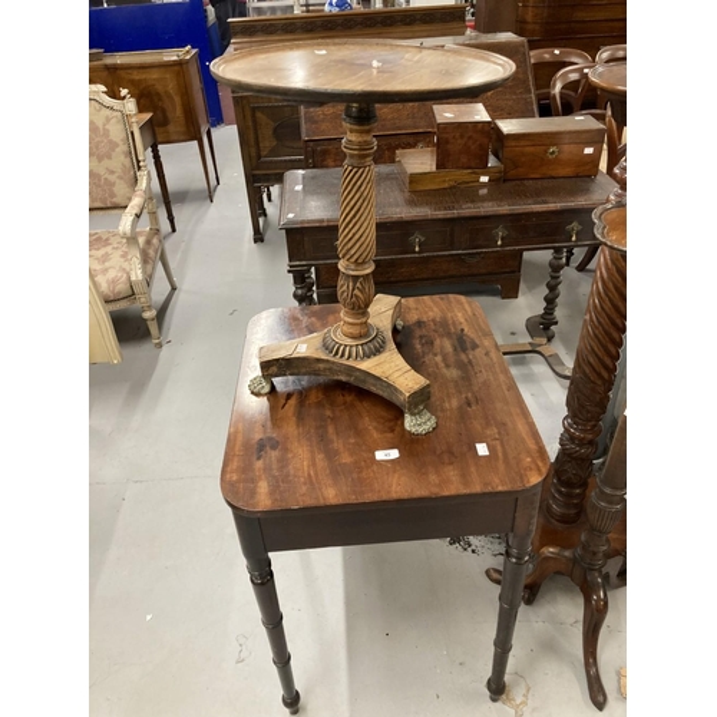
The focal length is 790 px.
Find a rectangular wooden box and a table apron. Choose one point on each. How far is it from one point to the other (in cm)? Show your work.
Rectangular wooden box: pixel (548, 146), depth ~ 234.3 cm
Table apron: pixel (387, 522), depth ~ 146.6 cm
Gap in the image plane ~ 105.9 cm
Depth gap = 234.3 - 146.6 = 87.7 cm
Straight-line distance = sqrt(gap in the image plane**2 + depth gap**2) = sqrt(105.9**2 + 87.7**2) = 137.5 cm
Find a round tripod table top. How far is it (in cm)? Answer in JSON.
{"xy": [362, 70], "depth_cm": 133.6}
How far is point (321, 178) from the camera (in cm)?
249.9
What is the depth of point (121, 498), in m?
2.30
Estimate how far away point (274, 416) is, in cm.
155.0
